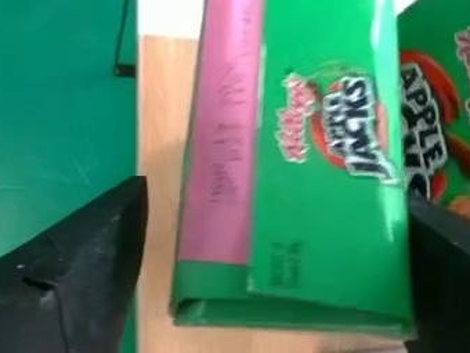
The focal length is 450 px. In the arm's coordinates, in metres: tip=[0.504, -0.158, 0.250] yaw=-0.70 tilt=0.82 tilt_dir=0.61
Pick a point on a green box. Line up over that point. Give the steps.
Green box: at (286, 216)
Going straight down, the gripper lands at: (265, 201)
Error right in the picture ~ -0.007 m, after correcting for the viewing angle (in raw pixels, the point is right of the landing spot)
Error up in the picture ~ -0.010 m
Picture right, in the arm's axes = (cos(yaw), sin(yaw)) = (cos(-0.70), sin(-0.70)) = (0.765, -0.644)
Picture up, in the arm's axes = (-sin(yaw), cos(yaw)) = (0.644, 0.765)
Move = error right * picture right + error up * picture up = -0.007 * (0.765, -0.644) + (-0.010) * (0.644, 0.765) = (-0.012, -0.003) m
New position = tip + move = (0.504, -0.158) + (-0.012, -0.003) = (0.492, -0.161) m
Distance to move = sqrt((-0.012)**2 + (-0.003)**2) = 0.012 m
Already lined up (within 0.02 m)? 0.012 < 0.02, so yes
